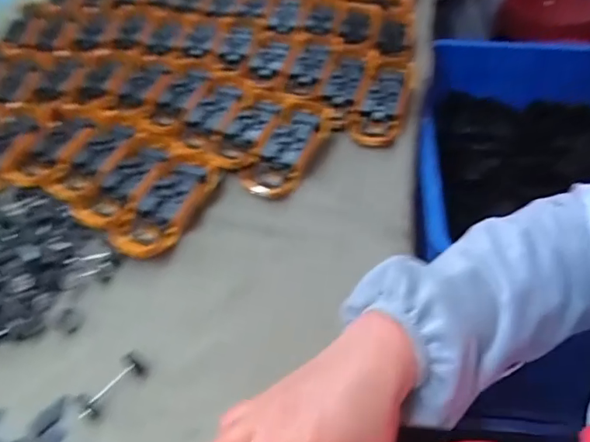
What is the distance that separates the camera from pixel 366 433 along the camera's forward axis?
293 millimetres

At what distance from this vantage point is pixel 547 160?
810 mm

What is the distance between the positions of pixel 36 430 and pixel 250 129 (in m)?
0.36

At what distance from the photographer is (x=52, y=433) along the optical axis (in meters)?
0.36

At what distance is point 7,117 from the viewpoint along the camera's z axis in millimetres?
588

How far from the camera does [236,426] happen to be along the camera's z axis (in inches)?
12.30

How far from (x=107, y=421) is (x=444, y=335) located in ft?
0.81

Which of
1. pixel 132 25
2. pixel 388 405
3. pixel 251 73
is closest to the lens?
pixel 388 405

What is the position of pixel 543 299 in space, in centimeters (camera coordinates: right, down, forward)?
(16.1, 5.1, 33.6)

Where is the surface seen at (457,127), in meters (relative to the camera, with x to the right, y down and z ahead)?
(0.248, -0.143, 0.788)

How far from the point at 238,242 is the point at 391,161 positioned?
19.7 centimetres

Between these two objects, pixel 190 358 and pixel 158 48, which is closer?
pixel 190 358

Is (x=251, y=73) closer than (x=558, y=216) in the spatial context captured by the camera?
No

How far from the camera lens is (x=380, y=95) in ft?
2.02

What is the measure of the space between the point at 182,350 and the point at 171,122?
0.32 m

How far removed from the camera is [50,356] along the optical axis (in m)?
0.41

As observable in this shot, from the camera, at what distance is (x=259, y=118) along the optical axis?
592 mm

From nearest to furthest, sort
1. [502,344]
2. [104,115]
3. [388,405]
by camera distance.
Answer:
[388,405], [502,344], [104,115]

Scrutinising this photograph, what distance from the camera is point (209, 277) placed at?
18.06 inches

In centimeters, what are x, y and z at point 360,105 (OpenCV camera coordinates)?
(7.8, -13.8, 61.3)

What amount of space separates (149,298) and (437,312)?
0.800ft

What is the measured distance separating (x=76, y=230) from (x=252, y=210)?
17.3 cm

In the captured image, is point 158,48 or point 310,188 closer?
point 310,188
